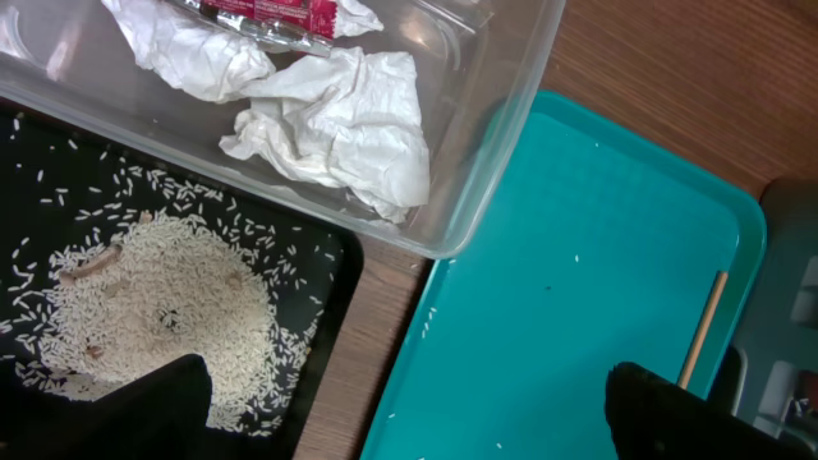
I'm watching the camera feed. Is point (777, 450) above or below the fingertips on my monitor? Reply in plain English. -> In the picture, point (777, 450) is below the fingertips.
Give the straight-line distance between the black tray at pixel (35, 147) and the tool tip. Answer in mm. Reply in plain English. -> From the fingertips, the distance to the black tray at pixel (35, 147) comes to 304 mm.
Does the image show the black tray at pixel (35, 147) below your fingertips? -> No.
